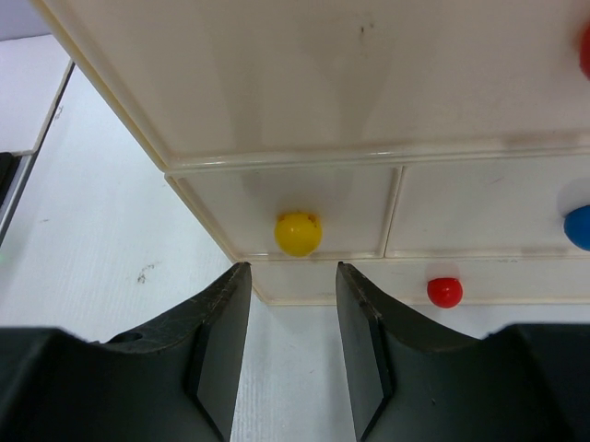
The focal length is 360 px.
I'm curious how wide the small red knob near (444, 292) is. No need to be exact. Answer: Roughly 19 millimeters.
Depth estimate for the blue knob near (581, 227), please. No need to be exact. Answer: Roughly 134 millimeters.
Find the distance between the small red knob near (444, 292) and the camera. No need to be exact. Answer: Roughly 201 millimeters.
For the log: distance between the blue knob near (581, 227) and the small red knob near (444, 292)? No need to be exact. Answer: Roughly 80 millimeters.
